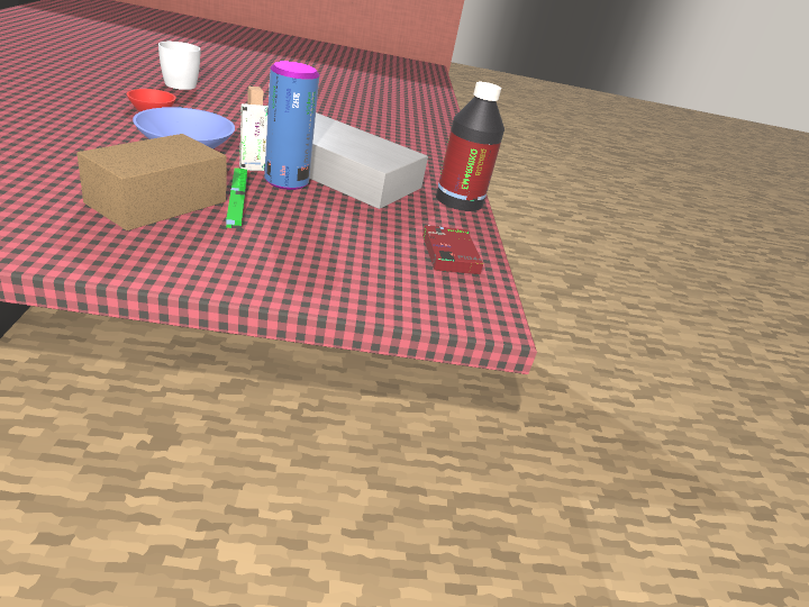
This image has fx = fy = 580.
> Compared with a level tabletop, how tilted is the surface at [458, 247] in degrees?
0°
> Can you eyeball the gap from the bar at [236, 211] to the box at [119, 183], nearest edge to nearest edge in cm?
0.4 cm
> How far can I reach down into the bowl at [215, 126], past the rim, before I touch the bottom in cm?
3.0 cm
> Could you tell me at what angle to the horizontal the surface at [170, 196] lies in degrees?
90°
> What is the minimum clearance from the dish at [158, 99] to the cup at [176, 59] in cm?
7.9 cm
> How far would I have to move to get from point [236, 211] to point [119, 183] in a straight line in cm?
11.3 cm
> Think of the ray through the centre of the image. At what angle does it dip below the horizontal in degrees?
33°
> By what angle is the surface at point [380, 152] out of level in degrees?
0°
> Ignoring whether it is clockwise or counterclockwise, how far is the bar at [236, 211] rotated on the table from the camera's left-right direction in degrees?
80°
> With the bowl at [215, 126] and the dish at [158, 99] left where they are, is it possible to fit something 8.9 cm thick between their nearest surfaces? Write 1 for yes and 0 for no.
0
